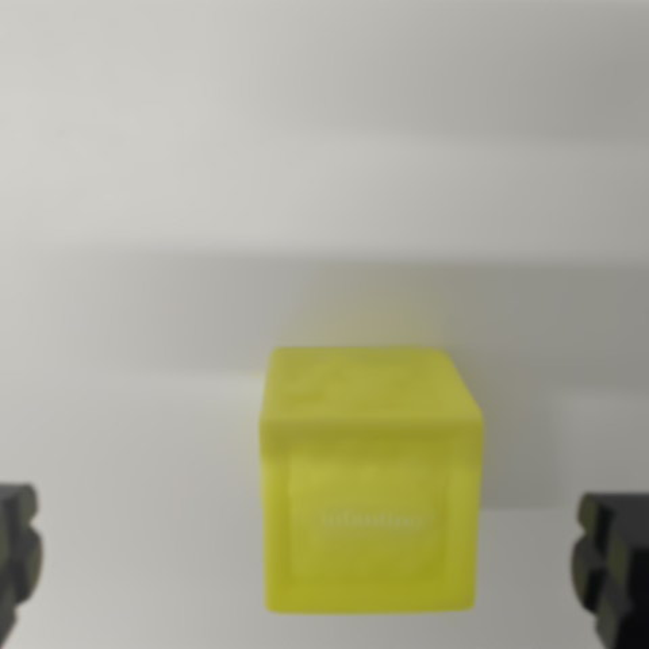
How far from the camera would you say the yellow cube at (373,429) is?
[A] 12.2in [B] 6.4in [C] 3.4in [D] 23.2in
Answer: B
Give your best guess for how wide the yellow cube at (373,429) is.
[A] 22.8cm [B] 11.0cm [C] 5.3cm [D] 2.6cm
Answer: C
